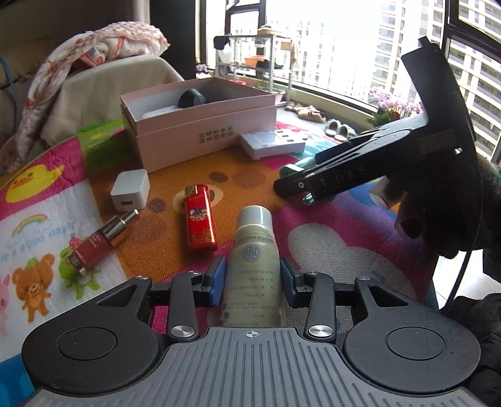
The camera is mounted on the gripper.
Which direction should the cream bottle at column 254, row 260 be pushed, away from the camera or toward the camera, so it ends up the same distance from the lens as the red lighter? Answer: away from the camera
Which piece, right or left, would the white charger cube at column 130, row 189 land in if the picture were sliced top to bottom at a point between the white charger cube at column 130, row 189 and the cream bottle at column 254, row 260? Answer: left
Is the cream bottle at column 254, row 260 the wrong answer to 'which is more to the left in this image, the cream bottle at column 254, row 260 or the white charger cube at column 130, row 189?' Answer: yes
Which way does the red lighter slide in the picture if it's pulled away from the red nail-polish bottle at column 100, row 237, right or left? Answer: right
To centre the red nail-polish bottle at column 100, row 237 in the next shot, should the wrist yaw right or left? Answer: left
